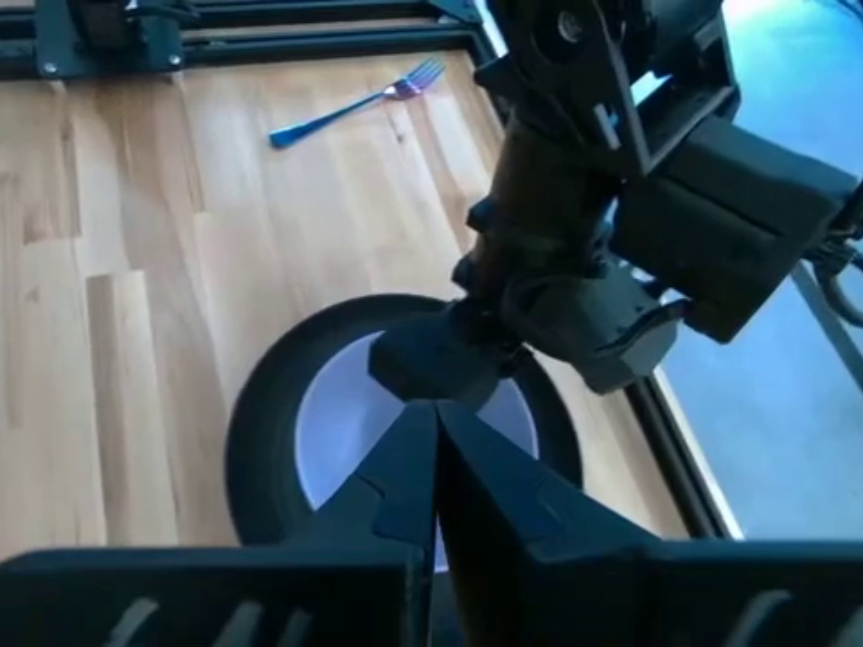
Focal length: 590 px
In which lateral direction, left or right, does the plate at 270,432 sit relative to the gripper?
With respect to the fingers, the plate at 270,432 is located on the left.
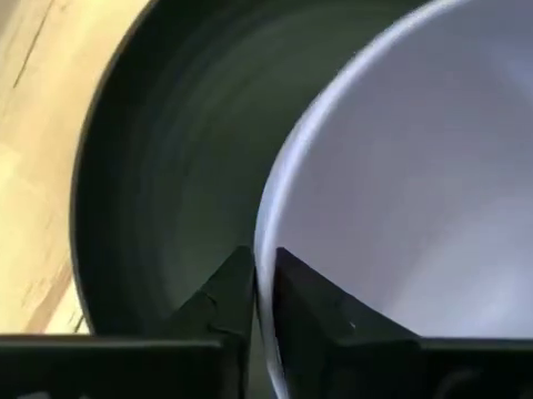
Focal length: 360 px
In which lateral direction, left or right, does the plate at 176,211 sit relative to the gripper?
With respect to the fingers, the plate at 176,211 is located on the left.
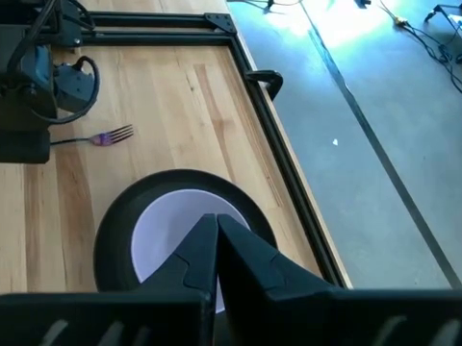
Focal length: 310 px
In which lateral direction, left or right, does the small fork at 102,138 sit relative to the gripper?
With respect to the fingers, the small fork at 102,138 is located on the left.
